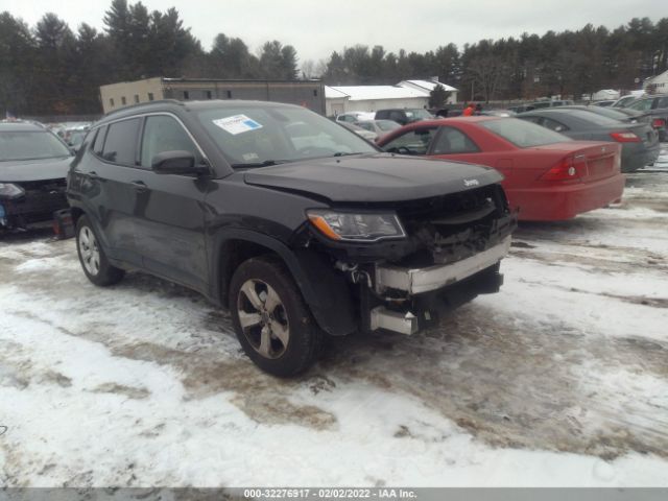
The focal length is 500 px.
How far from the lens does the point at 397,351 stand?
357 cm

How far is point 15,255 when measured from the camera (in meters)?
7.06

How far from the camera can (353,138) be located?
4508mm

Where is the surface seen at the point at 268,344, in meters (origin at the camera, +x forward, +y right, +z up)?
(3.26, -0.43, -0.62)

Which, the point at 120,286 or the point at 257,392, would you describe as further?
the point at 120,286

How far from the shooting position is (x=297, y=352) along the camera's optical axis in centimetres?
305

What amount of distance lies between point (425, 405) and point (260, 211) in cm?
151

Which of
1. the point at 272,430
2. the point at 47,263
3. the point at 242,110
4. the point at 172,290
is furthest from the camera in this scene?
the point at 47,263

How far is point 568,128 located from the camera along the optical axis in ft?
28.6

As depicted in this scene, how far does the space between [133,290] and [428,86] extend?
7965 cm

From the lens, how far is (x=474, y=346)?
356 centimetres

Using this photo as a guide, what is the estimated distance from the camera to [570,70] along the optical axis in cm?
6116

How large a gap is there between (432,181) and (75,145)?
480 inches

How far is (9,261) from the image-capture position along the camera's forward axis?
673 cm

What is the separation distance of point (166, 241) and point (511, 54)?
8369 centimetres

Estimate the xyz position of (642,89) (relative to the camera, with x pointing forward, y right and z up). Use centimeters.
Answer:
(7350, 4532, 2369)

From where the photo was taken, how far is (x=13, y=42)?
6394cm

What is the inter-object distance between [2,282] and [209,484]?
477 cm

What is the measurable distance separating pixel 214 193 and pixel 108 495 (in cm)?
187

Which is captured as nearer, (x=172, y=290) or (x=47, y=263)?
(x=172, y=290)

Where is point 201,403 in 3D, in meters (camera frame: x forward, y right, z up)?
(3.08, -0.81, -0.94)

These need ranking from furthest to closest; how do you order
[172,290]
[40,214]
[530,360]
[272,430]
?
[40,214]
[172,290]
[530,360]
[272,430]

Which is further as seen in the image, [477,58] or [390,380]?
[477,58]
